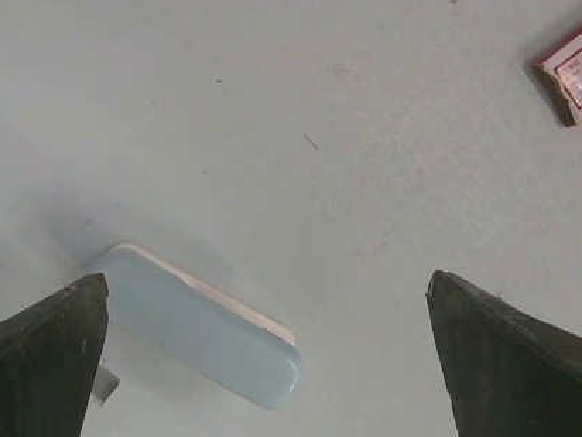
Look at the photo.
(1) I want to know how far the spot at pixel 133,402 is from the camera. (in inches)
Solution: Around 10.9 inches
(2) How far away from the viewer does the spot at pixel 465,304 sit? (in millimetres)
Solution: Around 122 millimetres
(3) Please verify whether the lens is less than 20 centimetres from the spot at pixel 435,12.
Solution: No
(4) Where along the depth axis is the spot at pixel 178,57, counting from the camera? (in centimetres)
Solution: Around 26.0 centimetres
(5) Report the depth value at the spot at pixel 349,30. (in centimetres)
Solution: Around 27.2 centimetres
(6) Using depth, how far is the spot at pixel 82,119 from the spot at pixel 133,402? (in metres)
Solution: Around 0.143 metres
